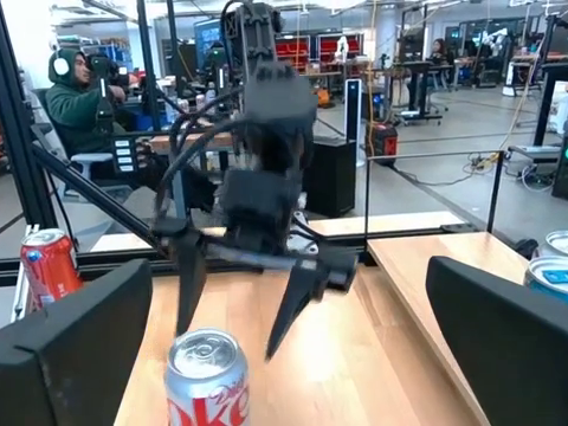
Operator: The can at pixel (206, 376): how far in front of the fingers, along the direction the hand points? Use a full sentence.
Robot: The along-axis distance from the fingertips to the can at pixel (206, 376) works out to 0.113 m.
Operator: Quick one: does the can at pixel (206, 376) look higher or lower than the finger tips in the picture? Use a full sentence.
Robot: In the picture, the can at pixel (206, 376) appears lower than the finger tips.
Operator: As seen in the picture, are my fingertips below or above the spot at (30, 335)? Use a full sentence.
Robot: In the picture, the fingertips are above the spot at (30, 335).
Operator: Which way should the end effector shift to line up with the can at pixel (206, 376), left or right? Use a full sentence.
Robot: To bring the tool in line with the can at pixel (206, 376), nudge it left.
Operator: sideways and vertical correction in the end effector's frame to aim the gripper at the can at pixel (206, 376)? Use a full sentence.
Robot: It's 0.042 m to the left and 0.145 m down in the gripper's frame.
